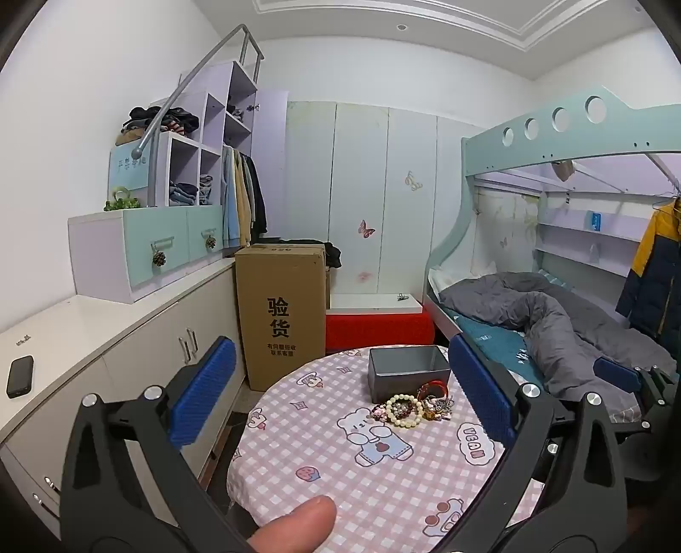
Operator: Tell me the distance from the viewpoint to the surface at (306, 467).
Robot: 0.28 metres
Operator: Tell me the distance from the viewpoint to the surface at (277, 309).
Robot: 1.27 metres
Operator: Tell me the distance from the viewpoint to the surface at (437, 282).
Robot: 1.84 metres
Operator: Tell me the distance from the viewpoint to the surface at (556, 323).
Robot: 0.85 metres
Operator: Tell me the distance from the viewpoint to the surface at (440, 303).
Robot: 1.70 metres
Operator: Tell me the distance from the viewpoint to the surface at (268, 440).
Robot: 0.32 metres
